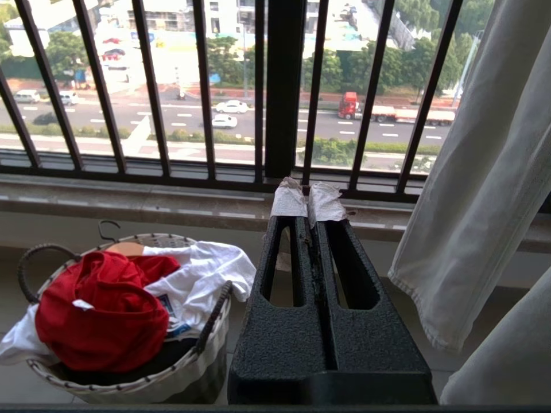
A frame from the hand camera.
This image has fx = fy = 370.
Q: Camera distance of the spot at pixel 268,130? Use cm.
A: 99.0
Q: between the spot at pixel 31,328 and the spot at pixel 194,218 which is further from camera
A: spot at pixel 194,218
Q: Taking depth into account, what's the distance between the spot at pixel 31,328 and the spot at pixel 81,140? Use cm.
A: 58.5
